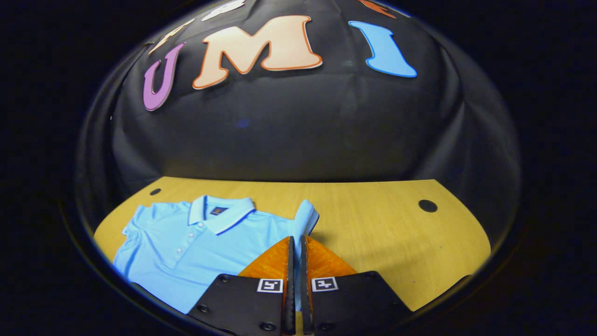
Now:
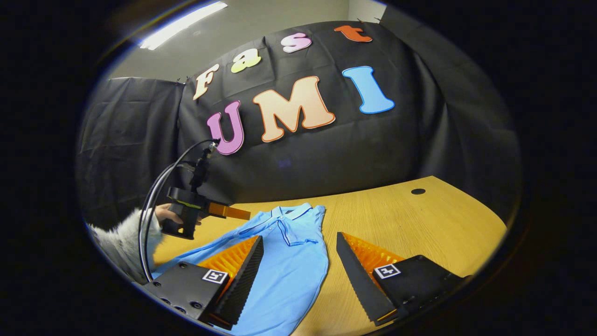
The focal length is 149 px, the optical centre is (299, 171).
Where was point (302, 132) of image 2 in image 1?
[260, 75]
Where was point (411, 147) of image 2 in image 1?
[423, 136]
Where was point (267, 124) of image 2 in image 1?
[208, 64]
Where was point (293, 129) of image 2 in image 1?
[244, 69]
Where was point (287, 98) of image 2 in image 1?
[252, 33]
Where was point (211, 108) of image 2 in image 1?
[156, 58]
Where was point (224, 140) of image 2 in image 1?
[151, 92]
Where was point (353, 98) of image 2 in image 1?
[358, 47]
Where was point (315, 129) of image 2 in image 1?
[283, 72]
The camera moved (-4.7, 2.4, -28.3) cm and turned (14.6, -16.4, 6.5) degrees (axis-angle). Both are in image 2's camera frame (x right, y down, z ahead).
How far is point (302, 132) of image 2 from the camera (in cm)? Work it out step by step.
In image 1: (260, 75)
Lens distortion: too large to triangulate
Estimated depth ~ 65.6 cm
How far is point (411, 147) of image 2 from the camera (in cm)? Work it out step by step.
In image 1: (423, 136)
Lens distortion: too large to triangulate
Estimated depth ~ 52.3 cm
